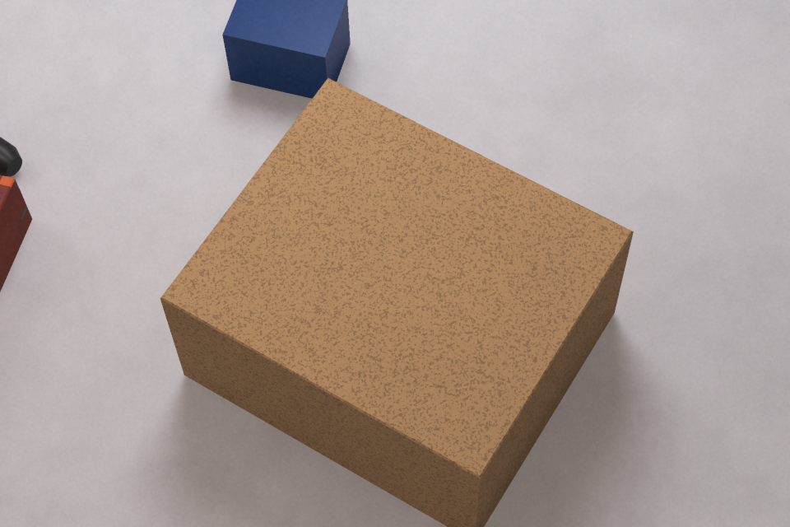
distance camera to the box @ x=397, y=304 = 75 cm
viewer distance to the surface at x=431, y=347 = 74 cm
the block @ x=287, y=44 depth (from camera) = 88 cm
measured depth of the surface at x=555, y=305 = 75 cm
the surface at x=286, y=114 distance from lens = 91 cm
distance camera to the surface at x=494, y=334 = 74 cm
closer: the surface at x=490, y=305 or the surface at x=258, y=137 = The surface at x=490, y=305
the surface at x=511, y=394 distance to camera = 73 cm
